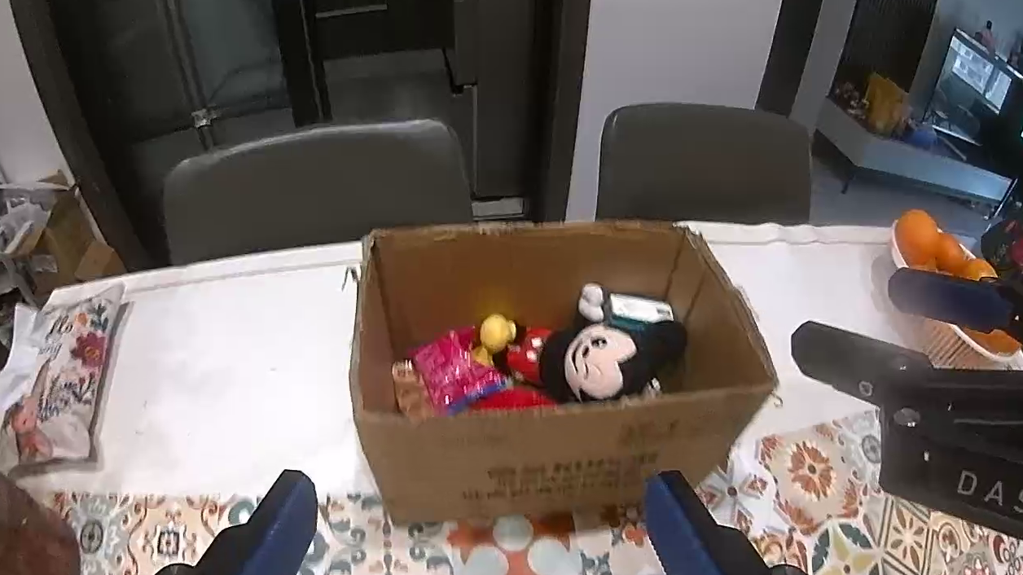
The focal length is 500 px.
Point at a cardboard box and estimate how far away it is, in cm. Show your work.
Position in the image: (425, 282)
Edge pixels: (553, 225), (570, 507)
Apparent span = √((570 - 553)² + (507 - 225)²) = 283 px
Physical span ≈ 19.4 cm
Distance = focal length × physical span / apparent span = 500 × 19.4 / 283 = 34.3 cm
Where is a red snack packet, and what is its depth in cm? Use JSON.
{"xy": [447, 366], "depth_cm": 34.8}
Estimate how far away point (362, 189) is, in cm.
54.4
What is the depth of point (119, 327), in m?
0.476
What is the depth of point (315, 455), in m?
0.387
